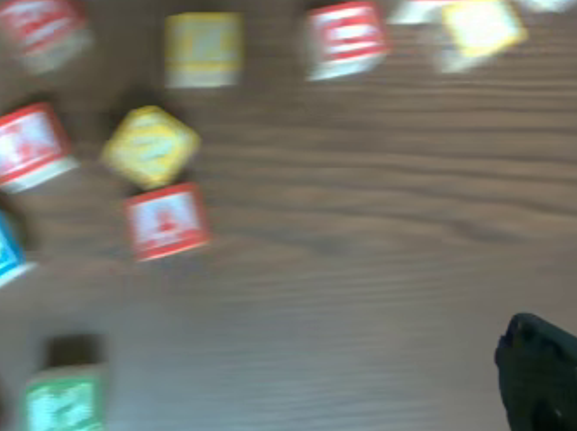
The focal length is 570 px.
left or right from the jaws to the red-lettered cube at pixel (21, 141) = left
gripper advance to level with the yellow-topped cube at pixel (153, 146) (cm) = 17.2
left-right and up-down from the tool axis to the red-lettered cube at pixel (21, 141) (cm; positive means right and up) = -9.5, -4.1
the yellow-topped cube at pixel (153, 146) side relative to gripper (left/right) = left
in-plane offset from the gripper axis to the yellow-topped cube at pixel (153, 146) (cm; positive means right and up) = -3.3, -4.6
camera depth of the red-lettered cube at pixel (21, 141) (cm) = 26.4
